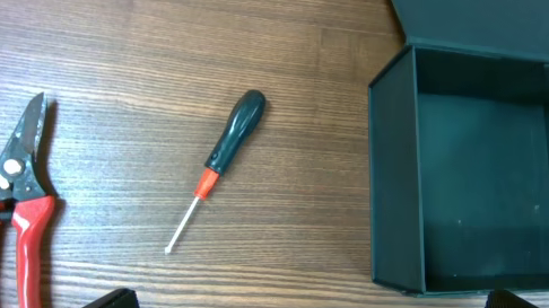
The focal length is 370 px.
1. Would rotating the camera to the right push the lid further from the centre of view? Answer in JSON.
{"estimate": "no"}
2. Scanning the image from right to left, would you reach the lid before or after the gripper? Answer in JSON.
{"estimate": "before"}
